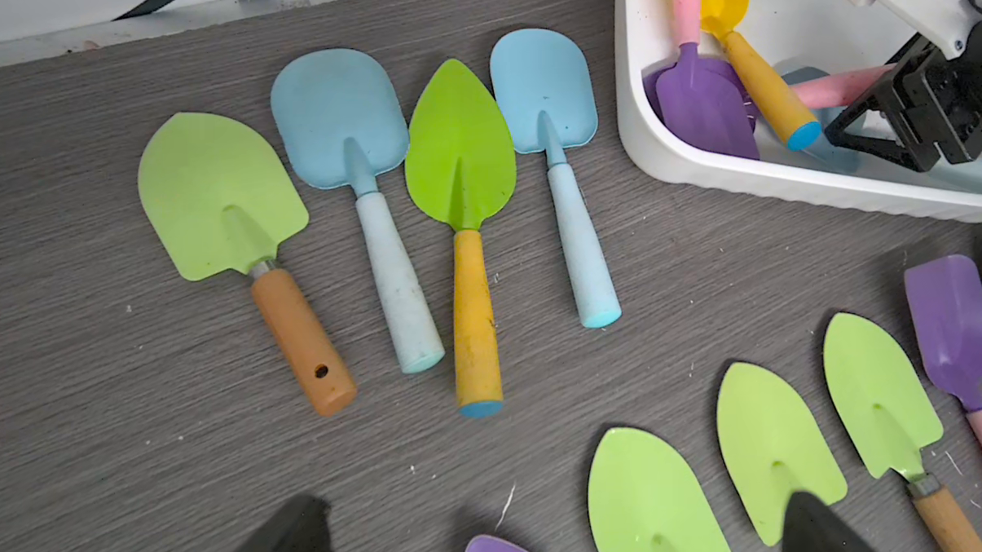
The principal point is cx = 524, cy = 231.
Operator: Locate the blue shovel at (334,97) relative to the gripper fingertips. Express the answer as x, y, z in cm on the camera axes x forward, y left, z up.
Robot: (24.8, 13.1, 12.2)
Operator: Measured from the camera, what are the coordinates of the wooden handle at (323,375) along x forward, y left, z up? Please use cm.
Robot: (28.4, 11.4, -7.6)
